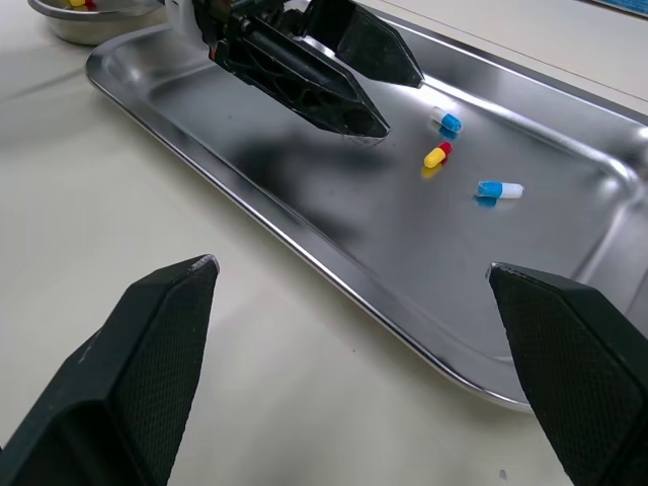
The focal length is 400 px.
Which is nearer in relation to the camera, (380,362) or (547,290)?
(547,290)

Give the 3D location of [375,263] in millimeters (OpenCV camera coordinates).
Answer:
(22, 8, 167)

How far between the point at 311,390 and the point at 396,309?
0.128 ft

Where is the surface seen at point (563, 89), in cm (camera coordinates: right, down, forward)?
(14.6, -9.5, 23.6)

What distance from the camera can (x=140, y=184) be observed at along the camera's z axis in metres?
0.191

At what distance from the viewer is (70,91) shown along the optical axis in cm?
24.2

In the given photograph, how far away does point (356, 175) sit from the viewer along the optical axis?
20.6cm

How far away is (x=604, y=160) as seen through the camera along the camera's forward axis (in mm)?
225

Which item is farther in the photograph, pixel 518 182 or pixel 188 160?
pixel 518 182

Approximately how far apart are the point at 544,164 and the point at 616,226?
2.06 inches

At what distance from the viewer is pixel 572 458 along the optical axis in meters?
0.069

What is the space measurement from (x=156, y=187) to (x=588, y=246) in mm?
208

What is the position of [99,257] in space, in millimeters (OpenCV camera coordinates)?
(-92, 5, 161)

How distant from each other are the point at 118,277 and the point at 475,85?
0.246 meters

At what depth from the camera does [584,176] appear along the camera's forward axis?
21.9cm

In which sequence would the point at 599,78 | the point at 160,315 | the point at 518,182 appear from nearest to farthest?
1. the point at 160,315
2. the point at 518,182
3. the point at 599,78

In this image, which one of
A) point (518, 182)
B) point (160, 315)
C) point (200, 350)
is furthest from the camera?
point (518, 182)

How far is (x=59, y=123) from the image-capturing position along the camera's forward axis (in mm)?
220

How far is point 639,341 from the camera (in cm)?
6.2

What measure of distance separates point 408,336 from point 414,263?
51 mm

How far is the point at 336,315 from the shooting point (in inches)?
5.90

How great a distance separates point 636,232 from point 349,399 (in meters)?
0.158

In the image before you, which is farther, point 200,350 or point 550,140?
point 550,140
